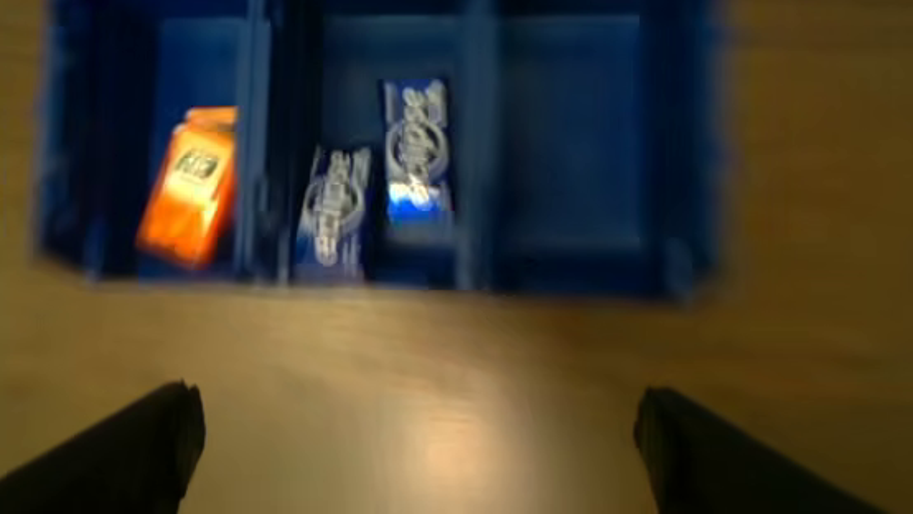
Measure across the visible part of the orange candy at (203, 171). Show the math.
True size ≈ 8.3 cm
Edge pixels: (173, 258), (226, 108)
Size in the image = √((226 - 173)² + (258 - 108)²) = 159 px
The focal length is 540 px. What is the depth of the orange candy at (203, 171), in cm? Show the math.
Distance = focal length · true size / size in the image = 540 · 8.3 / 159 = 28.2 cm
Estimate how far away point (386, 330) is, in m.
0.30
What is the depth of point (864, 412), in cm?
28.5
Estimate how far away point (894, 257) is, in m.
0.29
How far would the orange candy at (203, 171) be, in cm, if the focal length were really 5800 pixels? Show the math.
Distance = focal length · true size / size in the image = 5800 · 8.3 / 159 = 302.8 cm
